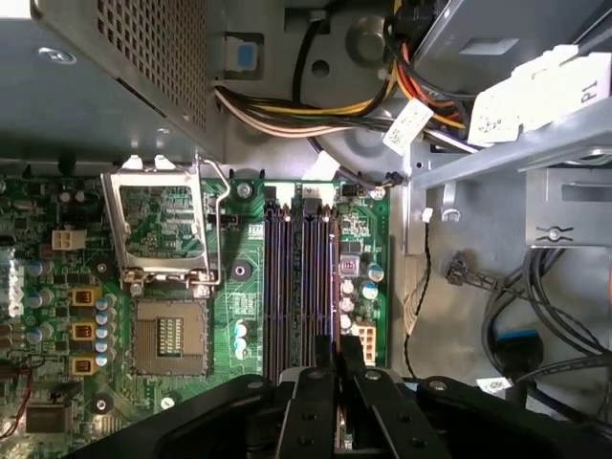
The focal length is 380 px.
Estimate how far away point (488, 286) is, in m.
0.21
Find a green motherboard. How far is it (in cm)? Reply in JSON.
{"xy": [239, 287], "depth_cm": 20.6}
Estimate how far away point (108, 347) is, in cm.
20.2
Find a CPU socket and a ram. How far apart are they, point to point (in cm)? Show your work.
CPU socket: pixel (169, 336), depth ≈ 20.5 cm
Ram: pixel (334, 273), depth ≈ 19.7 cm
Offset in the image plane ≈ 9.6 cm
Depth offset = 20.5 - 19.7 = 0.8 cm
Distance = sqrt(offset in the image plane^2 + depth offset^2) = sqrt(9.6^2 + 0.8^2) = 9.6 cm
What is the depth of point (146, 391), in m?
0.21
